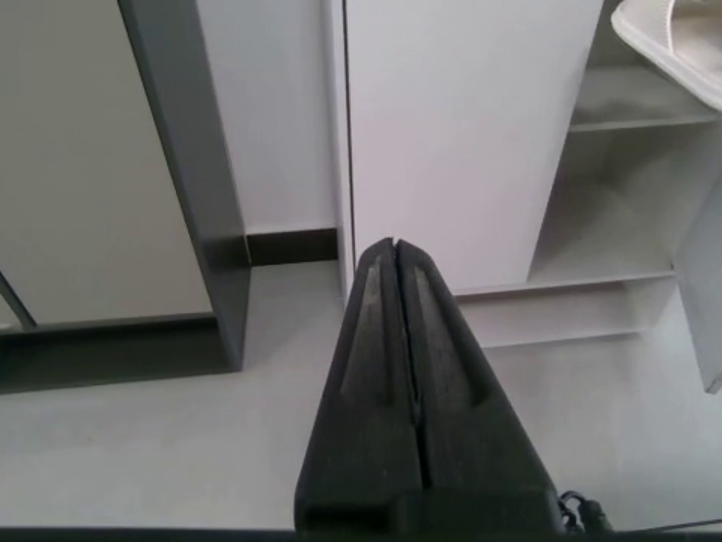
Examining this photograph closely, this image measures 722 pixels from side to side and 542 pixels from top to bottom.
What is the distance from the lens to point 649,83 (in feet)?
2.56

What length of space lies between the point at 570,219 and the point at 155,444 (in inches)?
33.06

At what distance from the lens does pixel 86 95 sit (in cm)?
52.7

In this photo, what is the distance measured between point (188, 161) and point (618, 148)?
0.79 meters

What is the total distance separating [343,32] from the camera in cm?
51.6

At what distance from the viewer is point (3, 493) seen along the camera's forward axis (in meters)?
0.73

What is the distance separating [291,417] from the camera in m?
0.83

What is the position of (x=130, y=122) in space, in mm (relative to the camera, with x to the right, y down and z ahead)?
(-263, -168, 552)

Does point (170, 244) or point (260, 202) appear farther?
point (260, 202)

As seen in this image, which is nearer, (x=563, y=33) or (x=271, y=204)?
(x=563, y=33)

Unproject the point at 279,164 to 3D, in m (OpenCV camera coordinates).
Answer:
(-0.160, -0.207, 0.958)

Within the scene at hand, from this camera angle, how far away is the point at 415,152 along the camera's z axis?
0.63 meters

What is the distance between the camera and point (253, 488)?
2.426ft

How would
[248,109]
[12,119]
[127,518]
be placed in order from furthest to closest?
[248,109] → [127,518] → [12,119]

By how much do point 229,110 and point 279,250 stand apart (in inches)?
12.82

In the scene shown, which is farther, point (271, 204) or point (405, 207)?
point (271, 204)

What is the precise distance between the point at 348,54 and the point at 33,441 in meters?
0.78

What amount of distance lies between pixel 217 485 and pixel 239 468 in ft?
0.13

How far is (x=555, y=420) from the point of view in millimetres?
829

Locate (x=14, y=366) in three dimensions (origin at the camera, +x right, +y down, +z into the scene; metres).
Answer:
(-0.617, 0.170, 0.849)

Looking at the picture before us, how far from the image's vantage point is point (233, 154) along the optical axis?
0.94 metres

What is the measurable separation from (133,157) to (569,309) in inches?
31.68

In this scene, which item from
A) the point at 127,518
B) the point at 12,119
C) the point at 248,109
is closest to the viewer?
the point at 12,119
